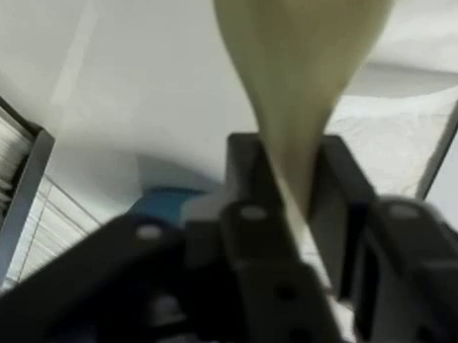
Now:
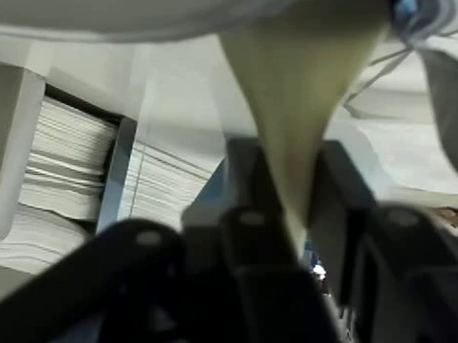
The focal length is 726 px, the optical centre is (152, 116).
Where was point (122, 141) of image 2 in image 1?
[36, 157]
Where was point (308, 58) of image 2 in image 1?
moved
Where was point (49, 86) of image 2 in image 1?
out of view
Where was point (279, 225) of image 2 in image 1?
on the gripper
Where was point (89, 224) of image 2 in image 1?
out of view
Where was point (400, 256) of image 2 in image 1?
on the gripper
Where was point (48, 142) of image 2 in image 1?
out of view
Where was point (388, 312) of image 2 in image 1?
on the gripper
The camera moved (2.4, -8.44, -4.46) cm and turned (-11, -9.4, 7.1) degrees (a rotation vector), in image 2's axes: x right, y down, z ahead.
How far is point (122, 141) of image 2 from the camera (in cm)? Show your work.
Same point in image 1: (36, 157)
Lens distortion: small
With the camera's turn undone = (36, 157) rotated by (11, 9.4, -7.1) degrees = (153, 24)
Disparity in y = 24 − 141 = -117 px
Pixels from centre = 24 − 116 = -92 px
Depth = (focal length × move down − pixels from centre × move ahead) / disparity = (726 × (-8.44) − (-92) × (-4.46)) / (-117) = (-6127.44 − 410.32) / (-117) = -6537.76 / (-117) = 55.9 cm
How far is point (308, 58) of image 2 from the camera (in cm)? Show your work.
Same point in image 1: it moved, so can't triangulate
Estimated depth ≈ 14.9 cm
